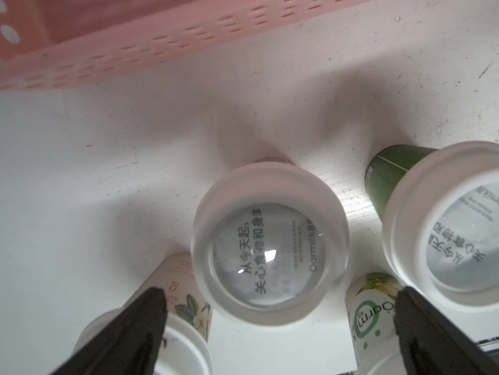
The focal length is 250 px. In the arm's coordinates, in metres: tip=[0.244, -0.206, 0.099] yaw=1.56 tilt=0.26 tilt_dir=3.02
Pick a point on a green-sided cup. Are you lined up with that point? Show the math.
Green-sided cup: pixel (468, 222)
Where the gripper would land: (280, 274)
Error right in the picture ≈ 0.080 m
Error up in the picture ≈ 0.021 m
Picture right, in the arm's axes = (cos(yaw), sin(yaw)) = (cos(1.56), sin(1.56)) = (0.011, 1.000)
Picture up, in the arm's axes = (-sin(yaw), cos(yaw)) = (-1.000, 0.011)
Move = error right × picture right + error up × picture up = 0.080 × (0.011, 1.000) + 0.021 × (-1.000, 0.011) = (-0.020, 0.080) m
New position = tip + move = (0.244, -0.206) + (-0.020, 0.080) = (0.224, -0.126) m
Length of the move = √((-0.020)² + 0.080²) = 0.082 m
Lined up (within 0.02 m)? 0.082 ≥ 0.02, so no
